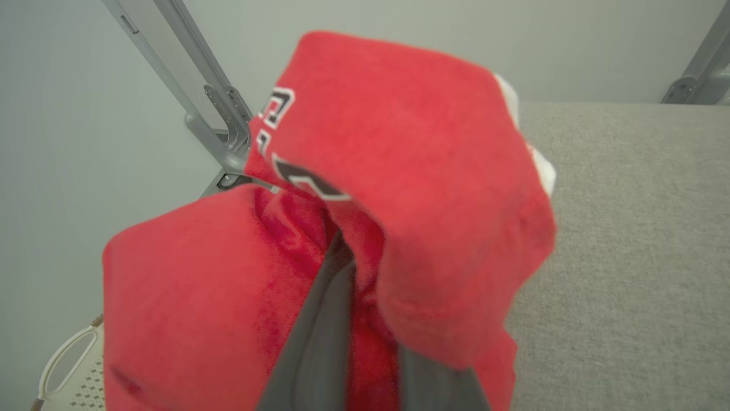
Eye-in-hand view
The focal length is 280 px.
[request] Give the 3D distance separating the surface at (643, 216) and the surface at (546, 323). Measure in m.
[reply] approximately 0.074 meters
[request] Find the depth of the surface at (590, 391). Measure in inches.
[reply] approximately 3.9 inches
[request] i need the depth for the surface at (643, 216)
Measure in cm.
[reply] approximately 12.8 centimeters
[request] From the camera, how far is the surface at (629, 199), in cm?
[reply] approximately 13.3 centimeters
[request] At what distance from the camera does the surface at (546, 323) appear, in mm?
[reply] approximately 114 millimeters
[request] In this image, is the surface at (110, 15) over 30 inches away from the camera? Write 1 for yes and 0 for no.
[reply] 0
